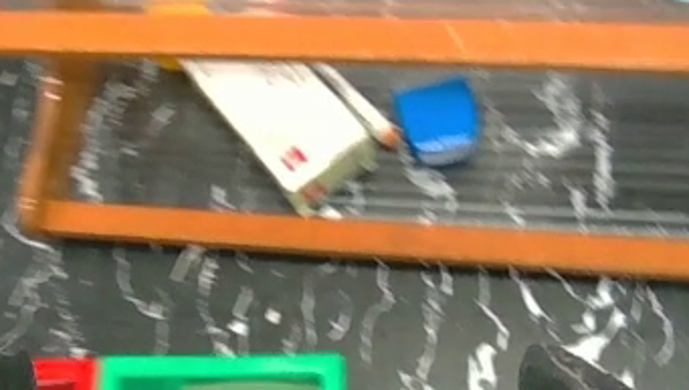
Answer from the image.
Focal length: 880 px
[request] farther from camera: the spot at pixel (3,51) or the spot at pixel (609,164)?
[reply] the spot at pixel (609,164)
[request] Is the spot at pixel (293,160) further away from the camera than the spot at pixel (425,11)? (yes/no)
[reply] yes
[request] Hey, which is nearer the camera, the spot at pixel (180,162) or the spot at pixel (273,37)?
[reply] the spot at pixel (273,37)
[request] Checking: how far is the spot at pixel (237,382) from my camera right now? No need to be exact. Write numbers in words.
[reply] forty-three centimetres
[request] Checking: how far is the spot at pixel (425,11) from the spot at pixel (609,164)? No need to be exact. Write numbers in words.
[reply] eighteen centimetres
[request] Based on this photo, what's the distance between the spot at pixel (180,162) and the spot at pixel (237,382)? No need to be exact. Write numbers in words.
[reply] seventeen centimetres
